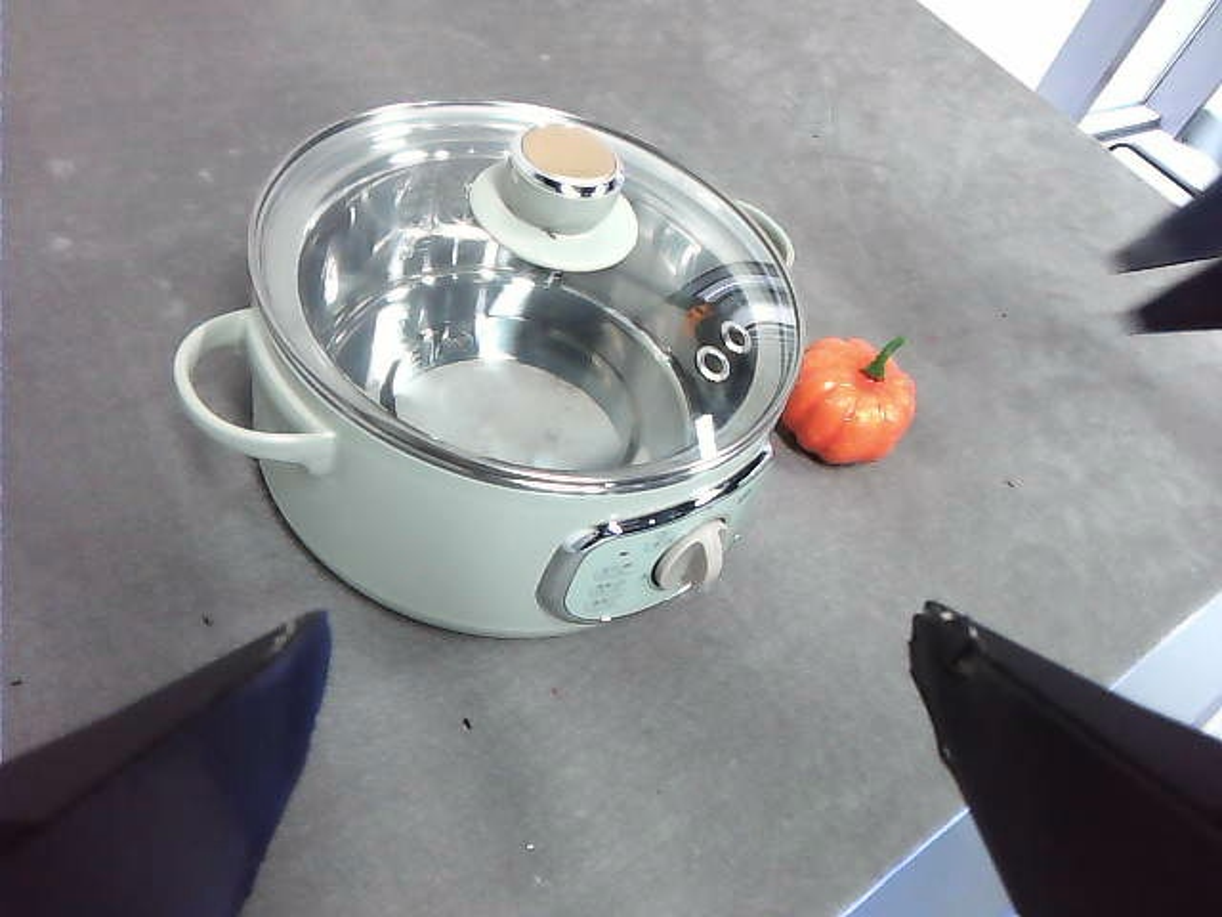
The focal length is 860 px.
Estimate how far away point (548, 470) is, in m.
0.32
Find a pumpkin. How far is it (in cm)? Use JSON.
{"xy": [850, 409], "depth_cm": 51.8}
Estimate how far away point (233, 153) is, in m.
0.60
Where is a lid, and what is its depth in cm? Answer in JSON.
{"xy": [524, 297], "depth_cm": 49.4}
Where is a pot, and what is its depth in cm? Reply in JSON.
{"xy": [520, 339], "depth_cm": 51.1}
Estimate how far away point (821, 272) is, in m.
0.68
